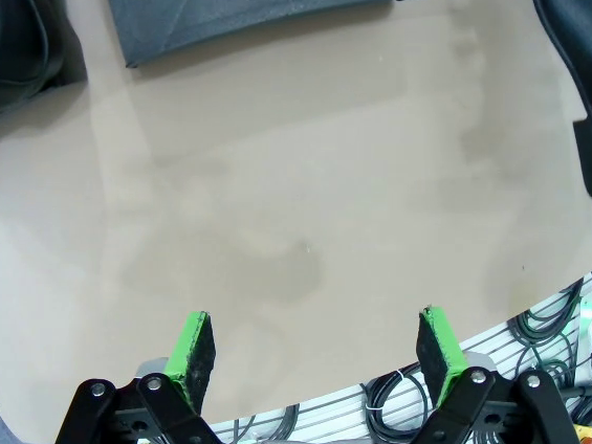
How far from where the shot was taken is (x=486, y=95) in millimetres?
306

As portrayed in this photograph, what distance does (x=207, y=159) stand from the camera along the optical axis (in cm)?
28.5

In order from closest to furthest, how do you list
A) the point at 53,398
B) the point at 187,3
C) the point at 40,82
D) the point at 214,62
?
the point at 40,82 < the point at 187,3 < the point at 214,62 < the point at 53,398

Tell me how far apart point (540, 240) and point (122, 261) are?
1.315 feet

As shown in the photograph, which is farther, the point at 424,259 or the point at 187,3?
the point at 424,259

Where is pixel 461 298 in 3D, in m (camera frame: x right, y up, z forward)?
(0.158, -0.074, 0.334)

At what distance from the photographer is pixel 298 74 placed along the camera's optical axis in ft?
0.929

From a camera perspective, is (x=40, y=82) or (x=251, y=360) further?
(x=251, y=360)

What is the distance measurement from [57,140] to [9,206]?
77 mm

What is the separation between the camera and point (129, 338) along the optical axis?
29.9cm

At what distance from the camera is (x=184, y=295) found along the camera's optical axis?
0.982ft

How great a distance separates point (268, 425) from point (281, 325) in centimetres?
26.3

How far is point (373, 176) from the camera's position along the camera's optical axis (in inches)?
11.96

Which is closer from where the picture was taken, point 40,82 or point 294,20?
point 40,82

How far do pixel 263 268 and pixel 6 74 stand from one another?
0.232 m

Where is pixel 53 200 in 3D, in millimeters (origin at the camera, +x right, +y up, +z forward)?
(-203, 17, 273)

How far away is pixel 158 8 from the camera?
20.2cm

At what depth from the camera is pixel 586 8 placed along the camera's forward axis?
18.5 cm

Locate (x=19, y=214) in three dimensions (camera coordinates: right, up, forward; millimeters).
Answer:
(-243, 6, 270)

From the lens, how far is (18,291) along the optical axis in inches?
10.99

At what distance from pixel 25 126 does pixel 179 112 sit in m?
0.143

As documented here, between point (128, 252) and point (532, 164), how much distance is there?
0.383m

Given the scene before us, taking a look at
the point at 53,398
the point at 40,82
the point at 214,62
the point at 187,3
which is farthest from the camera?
the point at 53,398
